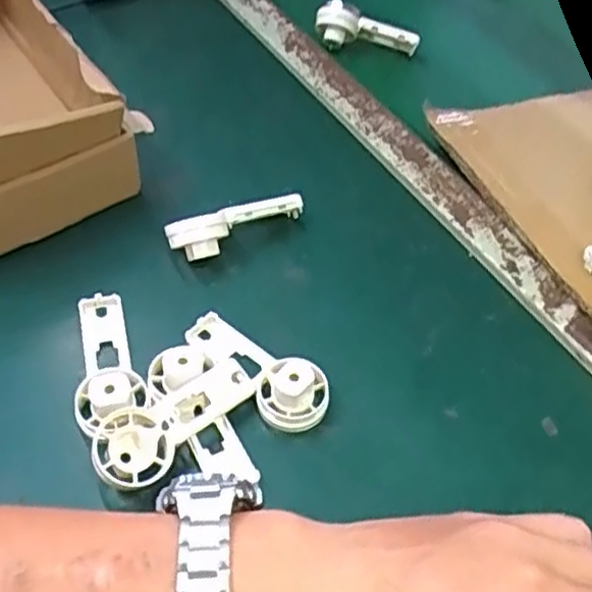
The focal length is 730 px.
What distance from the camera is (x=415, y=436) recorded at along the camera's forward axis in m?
0.411

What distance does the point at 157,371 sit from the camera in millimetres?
408

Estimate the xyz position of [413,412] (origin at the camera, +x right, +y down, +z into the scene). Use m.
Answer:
(0.067, 0.066, 0.420)

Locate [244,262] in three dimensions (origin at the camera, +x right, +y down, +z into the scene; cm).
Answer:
(-3.4, -2.2, 47.9)

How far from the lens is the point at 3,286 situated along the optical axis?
0.468 meters

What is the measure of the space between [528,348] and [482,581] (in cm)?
19.2

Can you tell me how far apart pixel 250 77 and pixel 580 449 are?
0.406 m

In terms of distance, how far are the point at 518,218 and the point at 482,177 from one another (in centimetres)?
4.4

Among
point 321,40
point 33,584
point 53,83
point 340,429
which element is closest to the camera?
point 33,584

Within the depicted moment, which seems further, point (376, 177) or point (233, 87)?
point (233, 87)

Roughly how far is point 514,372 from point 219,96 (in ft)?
1.131

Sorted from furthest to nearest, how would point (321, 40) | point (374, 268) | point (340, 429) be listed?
point (321, 40), point (374, 268), point (340, 429)

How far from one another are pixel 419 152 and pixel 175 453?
0.316 metres

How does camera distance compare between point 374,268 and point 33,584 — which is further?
point 374,268

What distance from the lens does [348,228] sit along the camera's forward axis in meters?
0.494

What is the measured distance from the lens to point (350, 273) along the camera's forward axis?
464 millimetres

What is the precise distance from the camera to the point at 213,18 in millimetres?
674

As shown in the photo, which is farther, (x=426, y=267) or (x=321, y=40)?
(x=321, y=40)

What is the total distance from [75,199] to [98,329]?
3.69 inches

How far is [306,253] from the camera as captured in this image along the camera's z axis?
0.486 meters

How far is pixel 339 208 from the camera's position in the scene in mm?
509

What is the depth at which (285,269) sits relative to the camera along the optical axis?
474mm

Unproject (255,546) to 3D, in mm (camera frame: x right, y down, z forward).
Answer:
(-17, 105, 306)
